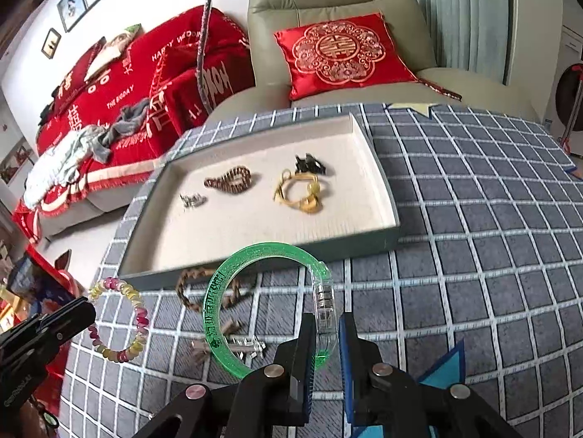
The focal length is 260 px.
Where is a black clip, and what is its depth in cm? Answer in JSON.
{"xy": [308, 163], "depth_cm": 27.4}
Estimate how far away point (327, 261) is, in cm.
21.8
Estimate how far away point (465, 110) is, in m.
0.347
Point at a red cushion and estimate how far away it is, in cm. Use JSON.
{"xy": [340, 56], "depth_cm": 63.4}
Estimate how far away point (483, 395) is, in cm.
14.0
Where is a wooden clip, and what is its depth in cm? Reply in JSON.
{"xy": [230, 329], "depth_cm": 19.6}
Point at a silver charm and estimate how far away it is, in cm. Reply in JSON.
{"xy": [249, 345], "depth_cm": 18.9}
